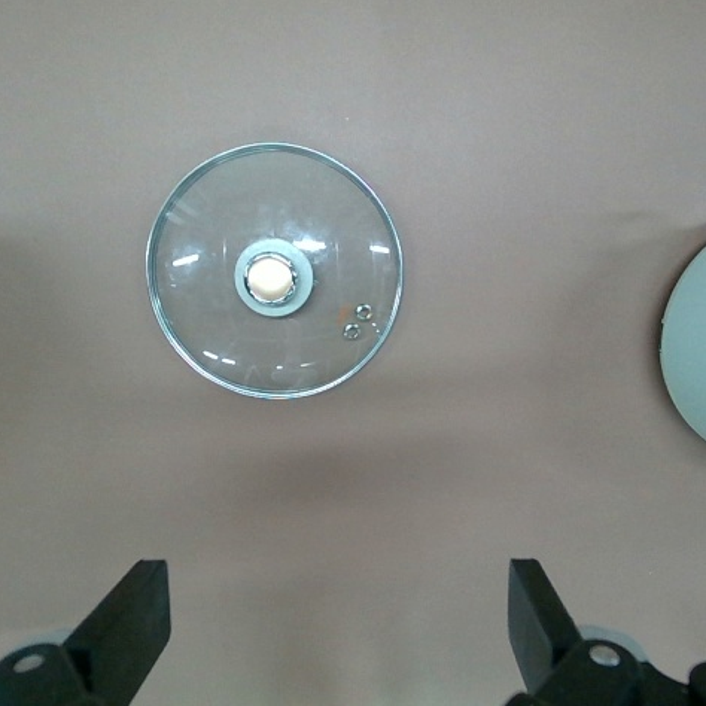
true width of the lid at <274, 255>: 23.7 centimetres
